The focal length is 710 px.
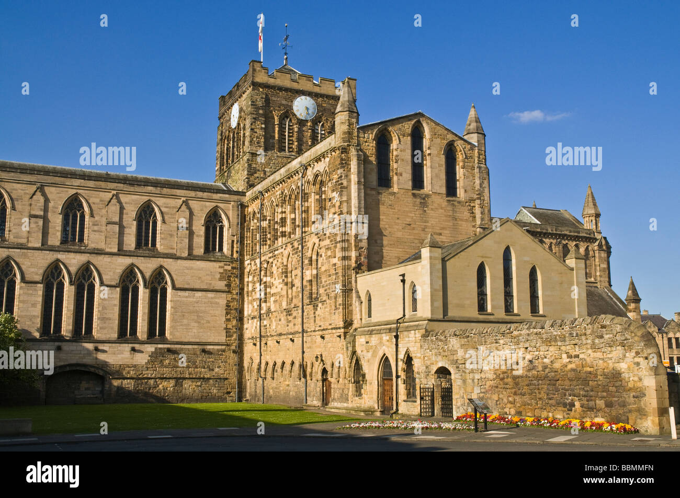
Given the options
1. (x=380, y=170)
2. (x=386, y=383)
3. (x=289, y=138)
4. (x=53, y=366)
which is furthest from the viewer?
(x=289, y=138)

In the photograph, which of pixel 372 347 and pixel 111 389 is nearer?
pixel 372 347

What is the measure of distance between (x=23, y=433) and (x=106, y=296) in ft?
87.4

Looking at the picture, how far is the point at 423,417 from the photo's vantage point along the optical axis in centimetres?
2964

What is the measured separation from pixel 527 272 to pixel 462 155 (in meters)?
9.94

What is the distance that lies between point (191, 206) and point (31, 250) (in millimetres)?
11507

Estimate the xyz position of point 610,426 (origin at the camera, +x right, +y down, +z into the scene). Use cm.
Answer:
(822, 539, 2153)

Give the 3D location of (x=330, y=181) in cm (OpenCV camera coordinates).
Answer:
(-55, -380, 3988)

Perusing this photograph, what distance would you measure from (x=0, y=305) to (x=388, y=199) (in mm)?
26798

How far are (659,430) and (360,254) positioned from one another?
19466 millimetres

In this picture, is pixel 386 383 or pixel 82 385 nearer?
pixel 386 383

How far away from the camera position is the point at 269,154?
56.5 m

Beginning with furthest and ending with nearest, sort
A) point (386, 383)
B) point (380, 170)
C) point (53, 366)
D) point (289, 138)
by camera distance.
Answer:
point (289, 138), point (53, 366), point (380, 170), point (386, 383)

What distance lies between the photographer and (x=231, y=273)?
53.3 m

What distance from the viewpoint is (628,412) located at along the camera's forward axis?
70.8ft

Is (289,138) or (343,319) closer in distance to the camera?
(343,319)

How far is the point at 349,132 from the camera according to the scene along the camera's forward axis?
38594 millimetres

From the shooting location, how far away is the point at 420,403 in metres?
30.3

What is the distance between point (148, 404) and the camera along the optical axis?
46.8 m

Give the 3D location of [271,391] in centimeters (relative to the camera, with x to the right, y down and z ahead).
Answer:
(-450, 942, 4669)

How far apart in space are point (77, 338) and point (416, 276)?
26.9 metres

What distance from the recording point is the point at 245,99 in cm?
5791
